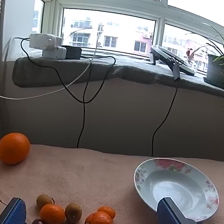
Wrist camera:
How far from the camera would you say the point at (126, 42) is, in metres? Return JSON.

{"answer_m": 1.283}

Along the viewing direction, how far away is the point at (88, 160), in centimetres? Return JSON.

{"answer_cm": 40.3}

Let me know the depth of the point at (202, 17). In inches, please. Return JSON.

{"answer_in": 48.5}

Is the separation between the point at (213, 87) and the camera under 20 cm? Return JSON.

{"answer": false}

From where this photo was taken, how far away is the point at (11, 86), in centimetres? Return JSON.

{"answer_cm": 51.8}

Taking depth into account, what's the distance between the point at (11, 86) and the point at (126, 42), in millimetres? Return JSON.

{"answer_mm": 958}

